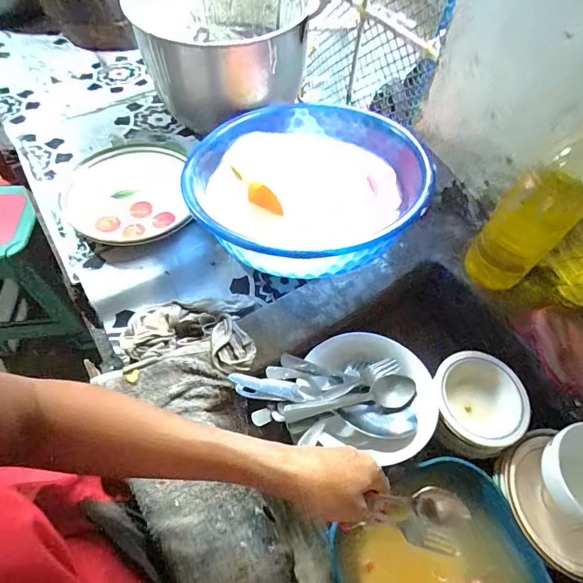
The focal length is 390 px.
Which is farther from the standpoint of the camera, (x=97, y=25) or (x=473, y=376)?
(x=97, y=25)

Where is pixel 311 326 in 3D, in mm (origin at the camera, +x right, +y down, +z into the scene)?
(28, 47, 526)

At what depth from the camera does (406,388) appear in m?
0.503

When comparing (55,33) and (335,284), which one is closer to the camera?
(335,284)

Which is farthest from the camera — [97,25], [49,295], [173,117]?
[49,295]

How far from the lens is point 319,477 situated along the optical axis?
313 mm

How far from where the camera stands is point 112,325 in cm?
55.8

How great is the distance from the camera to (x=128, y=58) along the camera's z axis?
3.084 feet

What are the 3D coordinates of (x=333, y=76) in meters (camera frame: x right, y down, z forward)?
(0.087, -0.443, 0.804)

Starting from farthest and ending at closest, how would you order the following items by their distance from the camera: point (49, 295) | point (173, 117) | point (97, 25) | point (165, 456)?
point (49, 295) > point (97, 25) > point (173, 117) > point (165, 456)

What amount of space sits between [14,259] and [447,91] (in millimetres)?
1134

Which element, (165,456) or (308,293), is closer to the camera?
(165,456)

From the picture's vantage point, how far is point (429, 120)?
58.3 centimetres

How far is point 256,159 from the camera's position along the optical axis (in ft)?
2.244

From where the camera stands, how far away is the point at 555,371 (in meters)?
0.485

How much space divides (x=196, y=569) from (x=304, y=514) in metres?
0.149

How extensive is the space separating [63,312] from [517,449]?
4.218ft

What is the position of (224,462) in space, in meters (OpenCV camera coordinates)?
(-0.053, 0.136, 0.311)

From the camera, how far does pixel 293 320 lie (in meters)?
0.523

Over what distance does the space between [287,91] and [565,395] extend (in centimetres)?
65.7

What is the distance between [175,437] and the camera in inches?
12.25

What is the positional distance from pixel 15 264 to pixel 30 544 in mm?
1118

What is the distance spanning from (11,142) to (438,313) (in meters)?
0.815
